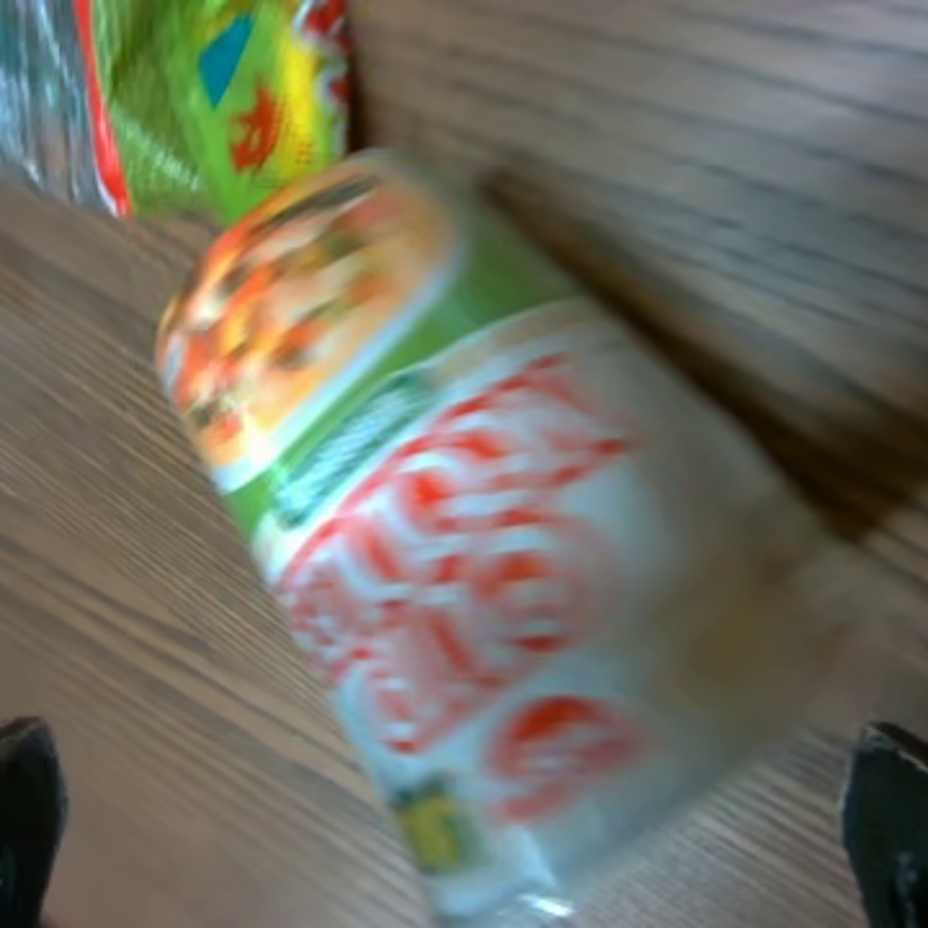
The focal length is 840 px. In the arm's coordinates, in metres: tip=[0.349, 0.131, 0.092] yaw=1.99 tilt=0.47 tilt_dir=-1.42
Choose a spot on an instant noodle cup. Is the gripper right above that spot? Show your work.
Instant noodle cup: pixel (534, 537)
Spot straight below the gripper: (514, 681)
Error right in the image: about -0.001 m
Error up in the image: about 0.018 m
Image right, in the arm's axes = (cos(yaw), sin(yaw)) = (cos(1.99), sin(1.99)) = (-0.407, 0.913)
Image up, in the arm's axes = (-sin(yaw), cos(yaw)) = (-0.913, -0.407)
Move = error right * image right + error up * image up = -0.001 * (-0.407, 0.913) + 0.018 * (-0.913, -0.407) = (-0.016, -0.008) m
Goal = tip + move = (0.349, 0.131) + (-0.016, -0.008) = (0.333, 0.123) m
Distance to move = sqrt((-0.016)^2 + (-0.008)^2) = 0.018 m
Lined up (within 0.02 m)? 0.018 < 0.02, so yes
